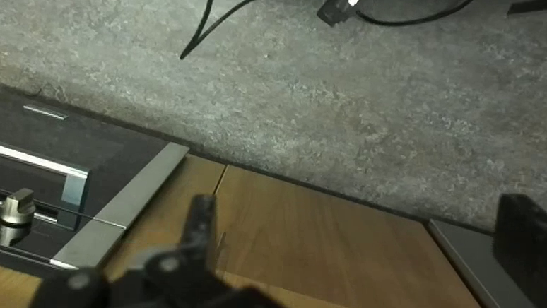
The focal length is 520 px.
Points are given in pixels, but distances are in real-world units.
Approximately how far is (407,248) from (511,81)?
1.643ft

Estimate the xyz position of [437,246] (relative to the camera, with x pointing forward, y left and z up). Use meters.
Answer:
(1.076, -0.332, -0.190)

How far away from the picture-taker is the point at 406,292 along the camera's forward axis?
31.67 inches

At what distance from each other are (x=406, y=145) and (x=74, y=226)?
33.24 inches

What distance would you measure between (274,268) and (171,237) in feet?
0.51

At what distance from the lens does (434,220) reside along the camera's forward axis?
1306mm

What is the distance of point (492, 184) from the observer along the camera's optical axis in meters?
1.28

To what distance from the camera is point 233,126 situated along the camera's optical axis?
49.15 inches

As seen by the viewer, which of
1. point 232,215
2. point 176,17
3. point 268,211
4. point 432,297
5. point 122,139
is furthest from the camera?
point 176,17

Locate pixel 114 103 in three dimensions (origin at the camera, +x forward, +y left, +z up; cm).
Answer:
(123.2, 38.4, 12.2)

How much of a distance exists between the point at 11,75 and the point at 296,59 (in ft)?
2.23

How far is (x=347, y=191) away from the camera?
50.77 inches

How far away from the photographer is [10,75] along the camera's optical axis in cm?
121.5

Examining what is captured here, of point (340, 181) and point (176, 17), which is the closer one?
point (176, 17)

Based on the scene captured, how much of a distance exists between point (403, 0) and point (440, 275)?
2.023 ft

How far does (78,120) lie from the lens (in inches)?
41.82

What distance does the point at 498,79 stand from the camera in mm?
1218

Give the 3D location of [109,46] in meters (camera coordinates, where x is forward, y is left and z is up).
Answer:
(1.202, 0.387, 0.254)

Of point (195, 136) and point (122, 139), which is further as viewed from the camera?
point (195, 136)

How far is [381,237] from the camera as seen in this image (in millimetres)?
1021

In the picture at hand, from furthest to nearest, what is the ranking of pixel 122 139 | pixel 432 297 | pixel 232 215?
pixel 122 139
pixel 232 215
pixel 432 297

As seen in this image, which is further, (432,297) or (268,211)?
(268,211)

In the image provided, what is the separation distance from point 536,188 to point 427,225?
11.17 inches
